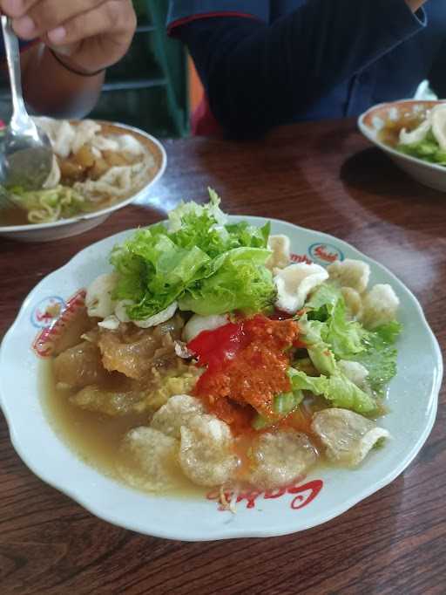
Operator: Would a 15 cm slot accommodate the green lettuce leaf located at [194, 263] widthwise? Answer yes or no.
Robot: yes
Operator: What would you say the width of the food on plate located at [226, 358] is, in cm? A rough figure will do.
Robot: 18 cm
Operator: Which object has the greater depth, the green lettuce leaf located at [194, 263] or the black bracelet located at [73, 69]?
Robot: the black bracelet
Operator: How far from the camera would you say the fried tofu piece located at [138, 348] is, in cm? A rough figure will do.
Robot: 42 cm
